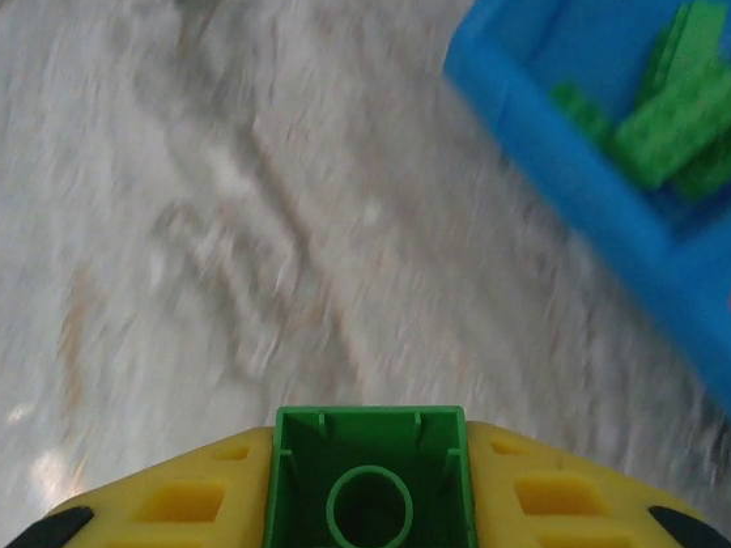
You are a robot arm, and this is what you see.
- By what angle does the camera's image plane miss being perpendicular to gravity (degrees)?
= 15
